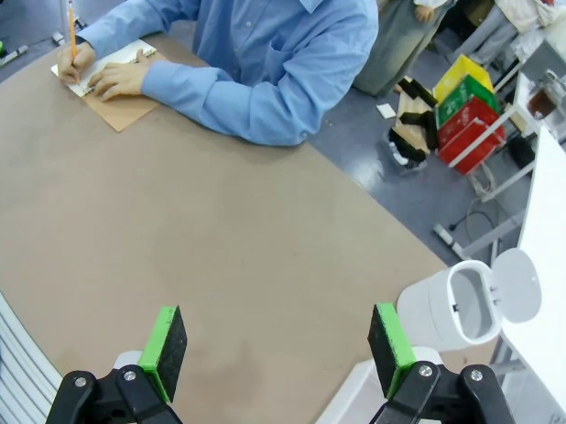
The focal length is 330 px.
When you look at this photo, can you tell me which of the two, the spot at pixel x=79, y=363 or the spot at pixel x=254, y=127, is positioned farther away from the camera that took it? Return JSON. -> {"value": "spot at pixel x=254, y=127"}
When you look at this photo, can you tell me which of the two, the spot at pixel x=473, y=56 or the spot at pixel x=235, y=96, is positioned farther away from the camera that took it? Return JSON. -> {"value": "spot at pixel x=473, y=56"}
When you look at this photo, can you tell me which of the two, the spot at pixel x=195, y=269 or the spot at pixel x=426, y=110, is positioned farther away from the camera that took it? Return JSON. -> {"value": "spot at pixel x=426, y=110"}
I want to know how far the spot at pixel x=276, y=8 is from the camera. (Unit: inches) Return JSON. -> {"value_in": 23}
